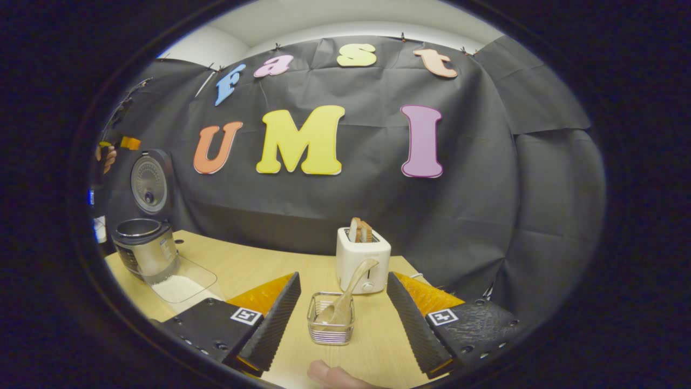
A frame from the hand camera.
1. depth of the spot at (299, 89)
I'd estimate 59.4 cm.
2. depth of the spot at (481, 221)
I'd estimate 52.0 cm.
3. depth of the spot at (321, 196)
I'd estimate 62.1 cm.
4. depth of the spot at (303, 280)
I'd estimate 48.9 cm.
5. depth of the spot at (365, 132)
I'd estimate 56.4 cm.
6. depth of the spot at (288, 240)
I'd estimate 68.1 cm.
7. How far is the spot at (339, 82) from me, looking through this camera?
Looks like 56.7 cm.
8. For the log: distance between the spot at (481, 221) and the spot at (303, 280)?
Estimated: 67.3 cm.
